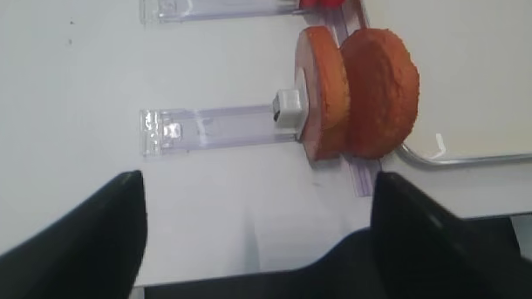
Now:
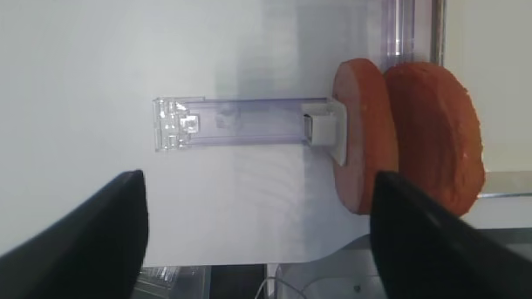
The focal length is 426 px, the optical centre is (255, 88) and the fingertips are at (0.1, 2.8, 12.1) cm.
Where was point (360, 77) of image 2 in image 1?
[312, 36]
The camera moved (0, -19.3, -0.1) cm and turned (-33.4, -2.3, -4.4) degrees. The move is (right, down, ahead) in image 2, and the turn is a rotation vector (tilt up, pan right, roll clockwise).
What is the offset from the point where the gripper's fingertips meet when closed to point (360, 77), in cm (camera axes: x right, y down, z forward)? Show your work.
Same point in image 1: (312, 36)
Lens distortion: small
Without the rotation = (312, 36) rotated by (33.4, 2.3, 4.4) degrees = (367, -268)
Disparity in y = -268 - 77 = -345 px
Pixels from centre = -268 - 88 = -356 px
Depth = (focal length · move down - pixels from centre · move ahead) / disparity = (426 · (-19.3) - (-356) · (-0.1)) / (-345) = (-8221.8 - 35.6) / (-345) = -8257.4 / (-345) = 23.9 cm
Right of the camera = (x - centre x) · depth / focal length = (360 - 255) · 23.9 / 426 = 5.9 cm
Down from the camera = (y - centre y) · depth / focal length = (77 - 88) · 23.9 / 426 = -0.6 cm
Offset = (right, down, depth) - fingertips = (5.9, -0.6, 23.9) - (0.1, 2.8, 12.1) = (5.8, -3.4, 11.8) cm
Would closing now pinch that exact spot? no
